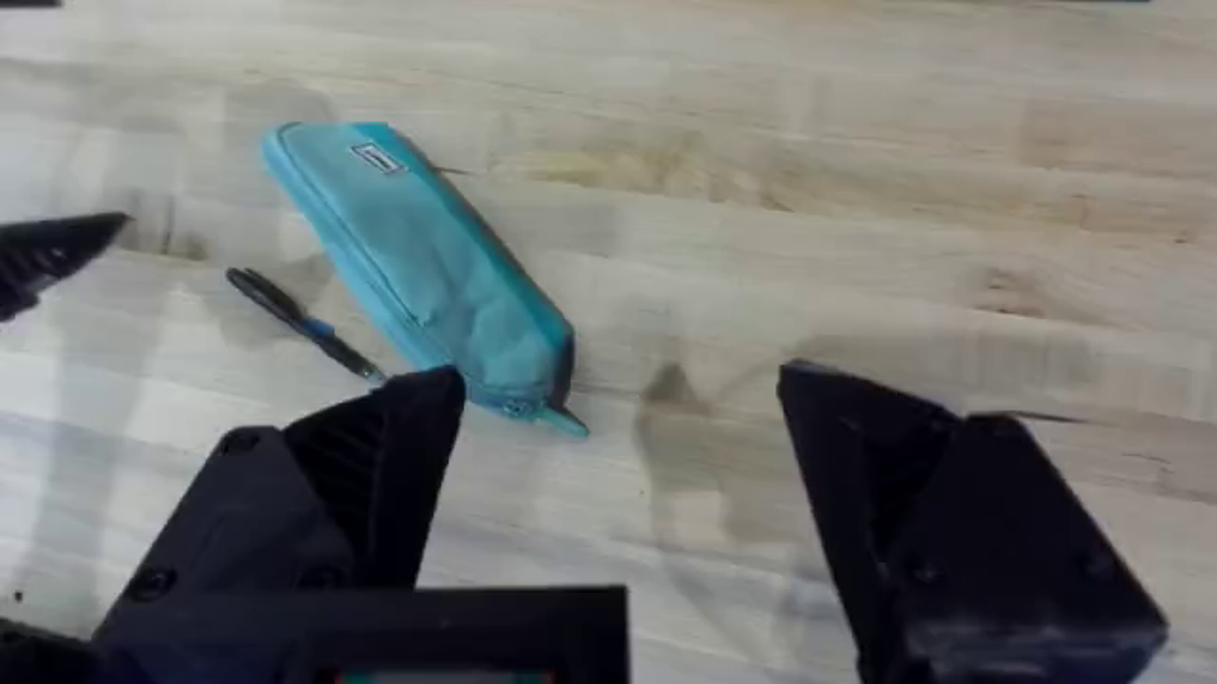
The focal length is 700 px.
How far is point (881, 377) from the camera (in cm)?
42.2
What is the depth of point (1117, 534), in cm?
39.3
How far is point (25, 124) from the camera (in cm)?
55.0
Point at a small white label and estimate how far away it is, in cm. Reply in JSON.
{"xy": [373, 154], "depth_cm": 43.9}
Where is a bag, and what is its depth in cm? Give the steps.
Position in the image: (449, 297)
Edges: (302, 124), (563, 431)
Apparent span = sqrt((563 - 302)^2 + (431 - 124)^2) = 403 px
Physical span: about 25.0 cm
Distance = focal length * physical span / apparent span = 700 * 25.0 / 403 = 43.4 cm
